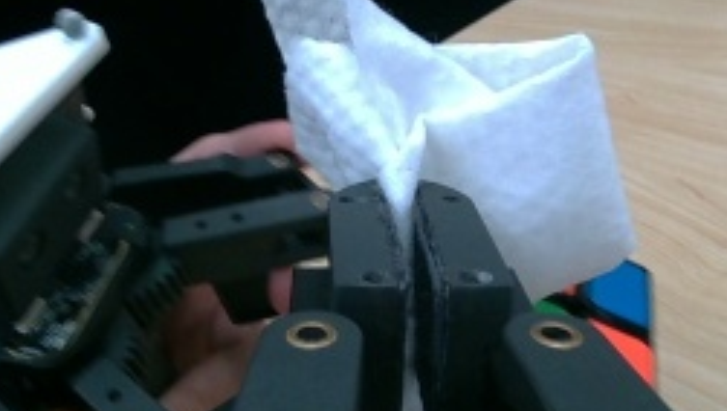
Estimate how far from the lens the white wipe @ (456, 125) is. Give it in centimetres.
~11.4 centimetres
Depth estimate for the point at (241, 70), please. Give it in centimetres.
~105.5 centimetres
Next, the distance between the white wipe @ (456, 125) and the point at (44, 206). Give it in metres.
~0.084 metres
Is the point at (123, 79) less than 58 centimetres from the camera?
no
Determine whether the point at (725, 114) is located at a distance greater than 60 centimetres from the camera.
no
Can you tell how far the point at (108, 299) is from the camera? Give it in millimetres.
~149 millimetres
